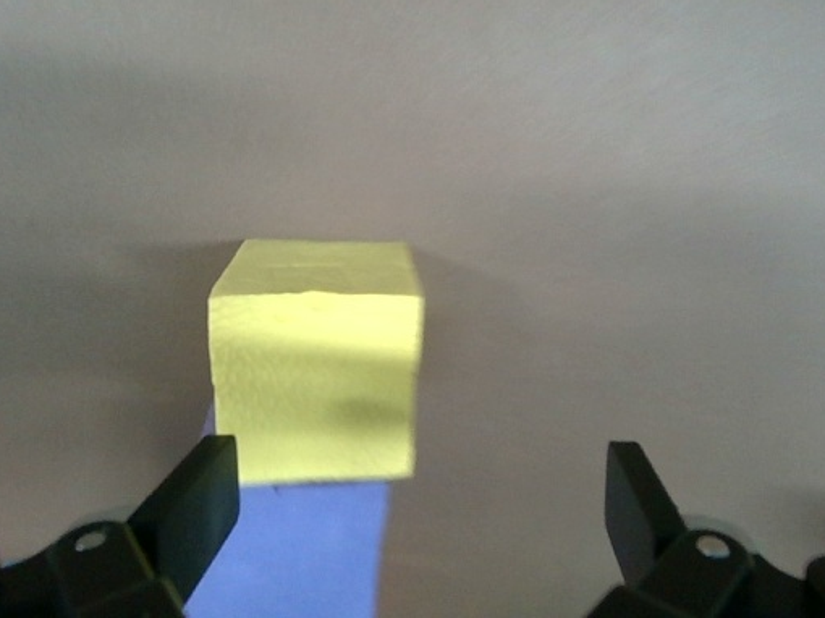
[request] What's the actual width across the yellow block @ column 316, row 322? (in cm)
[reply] 5.8 cm
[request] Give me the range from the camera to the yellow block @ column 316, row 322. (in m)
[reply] 0.176 m
